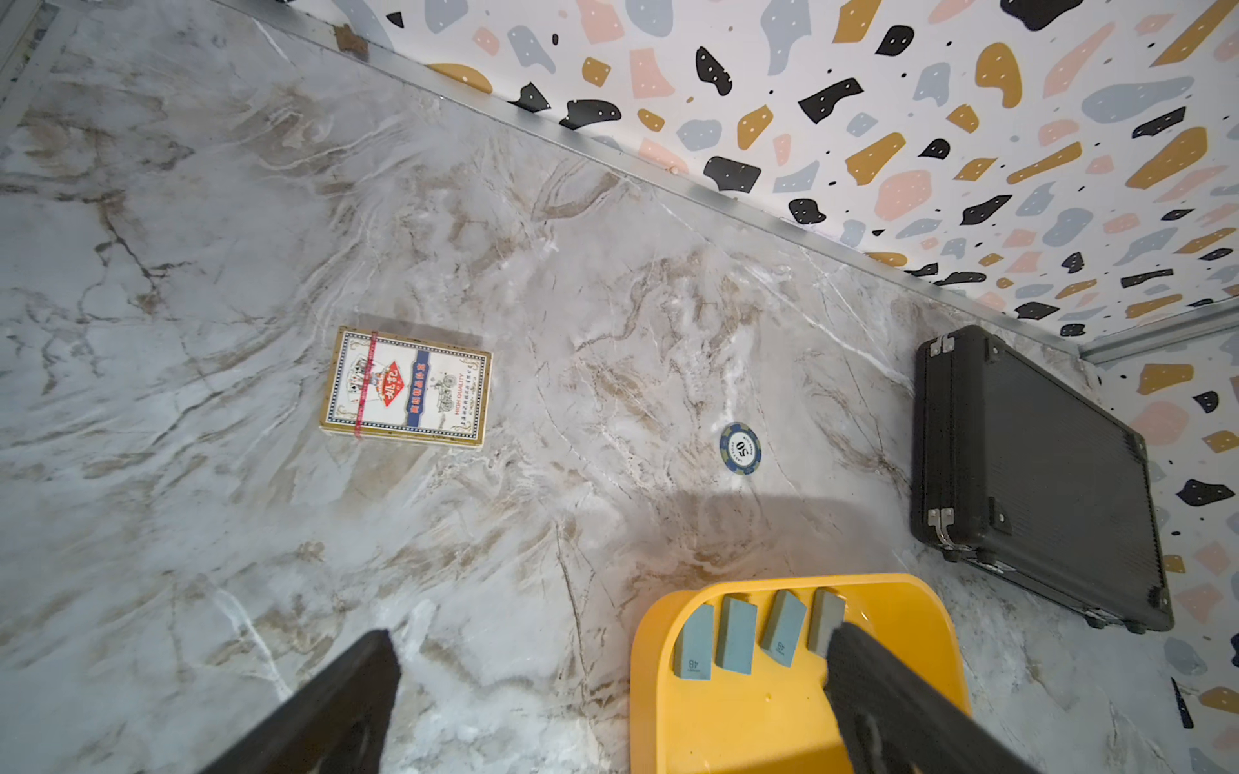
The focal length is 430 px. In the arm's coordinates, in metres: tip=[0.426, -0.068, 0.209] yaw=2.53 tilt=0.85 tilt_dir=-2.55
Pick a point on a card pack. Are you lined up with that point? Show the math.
Card pack: pixel (405, 387)
Going straight down, the gripper lands at: (491, 585)
Error right in the image ≈ -0.061 m
Error up in the image ≈ 0.106 m
Image right, in the arm's axes = (cos(yaw), sin(yaw)) = (cos(2.53), sin(2.53)) = (-0.819, 0.574)
Image up, in the arm's axes = (-sin(yaw), cos(yaw)) = (-0.574, -0.819)
Move = error right · image right + error up · image up = -0.061 · (-0.819, 0.574) + 0.106 · (-0.574, -0.819) = (-0.011, -0.122) m
Goal = tip + move = (0.426, -0.068) + (-0.011, -0.122) = (0.415, -0.190) m
Distance to move = √((-0.011)² + (-0.122)²) = 0.122 m
Lined up (within 0.02 m)? 0.122 ≥ 0.02, so no
